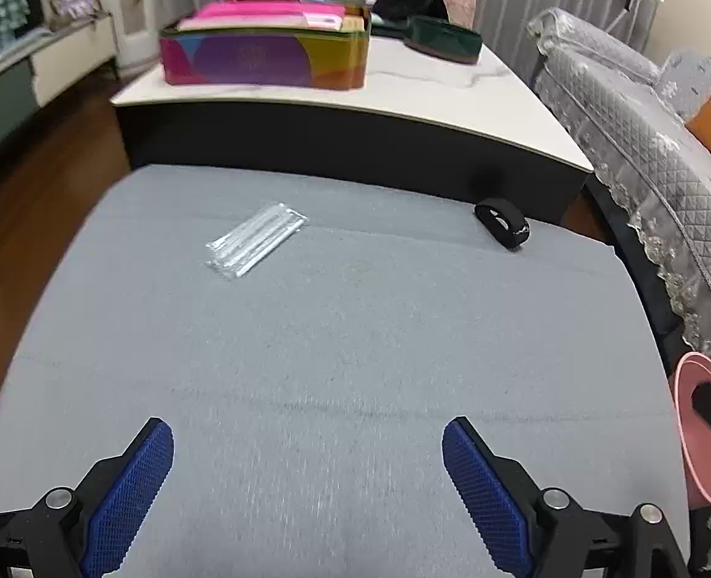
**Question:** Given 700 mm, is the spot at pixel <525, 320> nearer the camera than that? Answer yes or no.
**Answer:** yes

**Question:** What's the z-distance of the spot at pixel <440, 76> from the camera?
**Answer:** 48.5 cm

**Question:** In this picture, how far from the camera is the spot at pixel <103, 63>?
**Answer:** 129.5 cm

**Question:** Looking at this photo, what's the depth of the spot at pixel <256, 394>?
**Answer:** 26.2 cm

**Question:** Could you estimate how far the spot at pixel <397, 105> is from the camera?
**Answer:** 37.9 cm

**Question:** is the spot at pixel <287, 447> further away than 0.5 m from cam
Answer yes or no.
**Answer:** no

